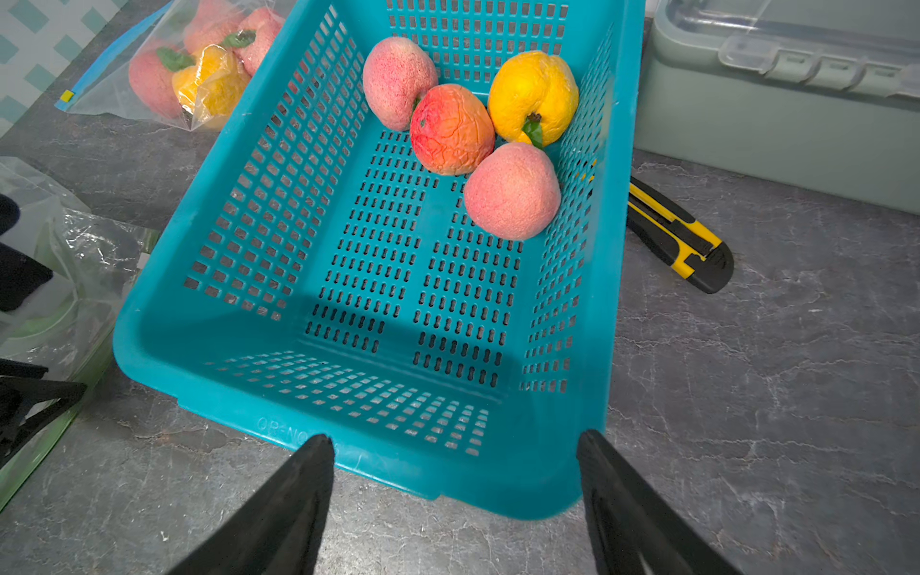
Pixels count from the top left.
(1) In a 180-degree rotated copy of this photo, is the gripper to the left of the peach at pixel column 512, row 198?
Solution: No.
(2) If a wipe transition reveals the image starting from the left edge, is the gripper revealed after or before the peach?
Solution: Before.
